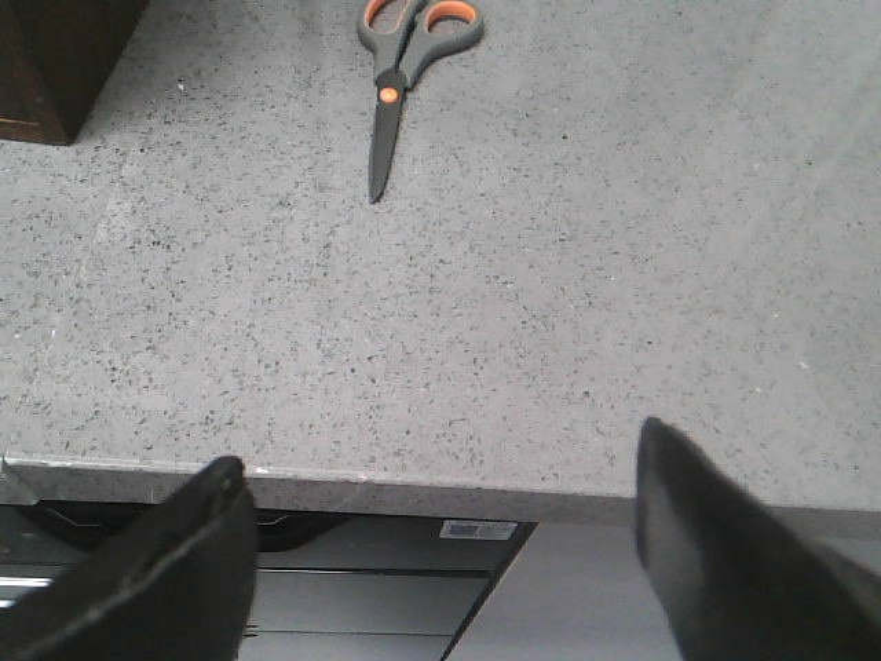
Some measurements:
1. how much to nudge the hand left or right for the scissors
About 27 millimetres to the left.
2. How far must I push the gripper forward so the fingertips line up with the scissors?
Around 356 millimetres forward.
